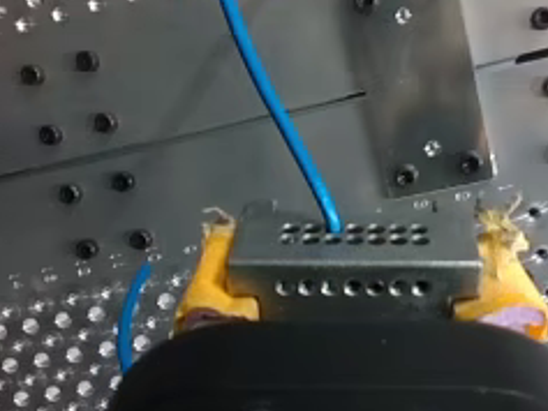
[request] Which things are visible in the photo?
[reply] Blue cables, metal plates, dark screws, gripper
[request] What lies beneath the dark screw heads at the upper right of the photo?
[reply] A flat metal plate lies beneath the dark screw heads.
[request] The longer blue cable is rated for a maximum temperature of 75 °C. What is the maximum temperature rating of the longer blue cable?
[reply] The longer blue cable is rated for a maximum temperature of 75 °C.
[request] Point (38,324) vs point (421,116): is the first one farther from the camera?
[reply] Yes
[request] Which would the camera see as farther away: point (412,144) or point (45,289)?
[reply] Point (45,289)
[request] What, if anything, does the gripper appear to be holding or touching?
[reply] The gripper's orange-yellow fingers are at either side of a grey metal piece with rows of holes, and they appear to be touching it.
